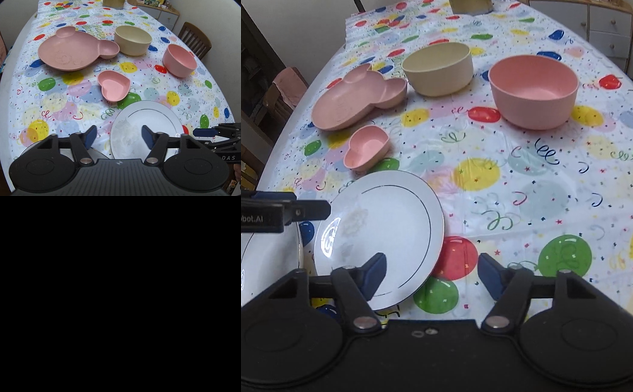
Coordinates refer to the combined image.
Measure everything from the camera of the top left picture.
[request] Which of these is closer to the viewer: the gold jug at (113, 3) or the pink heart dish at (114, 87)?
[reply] pink heart dish
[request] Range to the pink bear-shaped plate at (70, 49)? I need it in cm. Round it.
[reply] 28
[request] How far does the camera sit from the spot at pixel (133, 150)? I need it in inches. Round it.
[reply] 7
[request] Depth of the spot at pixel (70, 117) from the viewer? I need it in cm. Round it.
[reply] 20
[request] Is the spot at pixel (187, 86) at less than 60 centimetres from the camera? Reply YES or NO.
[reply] YES
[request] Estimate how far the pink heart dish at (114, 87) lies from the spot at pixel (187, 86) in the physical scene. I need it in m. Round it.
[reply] 0.23
